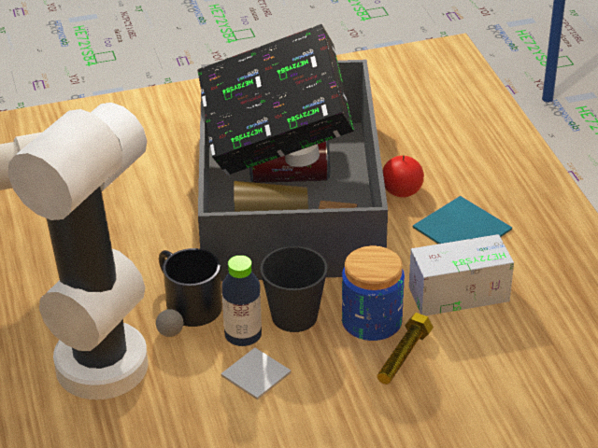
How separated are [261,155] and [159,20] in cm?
185.0

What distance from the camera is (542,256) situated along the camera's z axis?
2057mm

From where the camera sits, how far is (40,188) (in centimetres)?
165.0

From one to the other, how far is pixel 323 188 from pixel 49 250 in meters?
0.424

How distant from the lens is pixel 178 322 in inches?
75.44

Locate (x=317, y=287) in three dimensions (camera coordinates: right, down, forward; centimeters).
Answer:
(2.4, 8.3, 188.8)

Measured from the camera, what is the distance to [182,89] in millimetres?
2401

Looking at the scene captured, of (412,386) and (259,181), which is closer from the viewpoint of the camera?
(412,386)

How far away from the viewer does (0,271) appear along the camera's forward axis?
6.706 ft

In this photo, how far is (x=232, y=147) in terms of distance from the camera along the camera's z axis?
6.793 feet

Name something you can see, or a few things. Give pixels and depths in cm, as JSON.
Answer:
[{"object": "jar", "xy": [373, 293], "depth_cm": 186.6}, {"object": "tile", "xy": [256, 373], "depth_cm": 187.2}]

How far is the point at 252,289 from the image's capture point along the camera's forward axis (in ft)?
6.127

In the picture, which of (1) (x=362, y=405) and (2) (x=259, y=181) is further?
(2) (x=259, y=181)

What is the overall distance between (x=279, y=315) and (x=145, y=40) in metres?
1.991

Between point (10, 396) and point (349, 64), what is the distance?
764mm

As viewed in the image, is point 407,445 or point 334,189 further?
point 334,189

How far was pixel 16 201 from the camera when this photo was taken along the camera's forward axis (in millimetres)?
2169

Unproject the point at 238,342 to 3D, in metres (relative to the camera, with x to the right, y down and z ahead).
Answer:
(-0.081, 0.159, 1.915)
